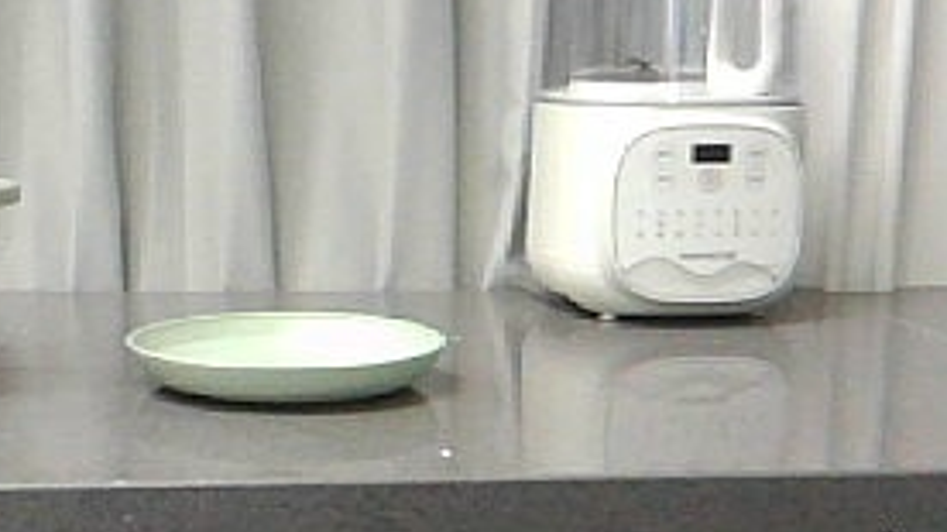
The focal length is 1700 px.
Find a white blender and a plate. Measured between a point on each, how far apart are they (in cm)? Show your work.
White blender: at (670, 108), depth ≈ 128.3 cm
Plate: at (351, 372), depth ≈ 99.2 cm
Gap in the image plane ≈ 30.7 cm
Depth gap = 128.3 − 99.2 = 29.1 cm
Distance = √(gap in the image plane² + depth gap²) = √(30.7² + 29.1²) = 42.3 cm
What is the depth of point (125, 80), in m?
1.423
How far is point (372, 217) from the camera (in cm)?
147.9
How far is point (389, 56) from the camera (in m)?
1.437
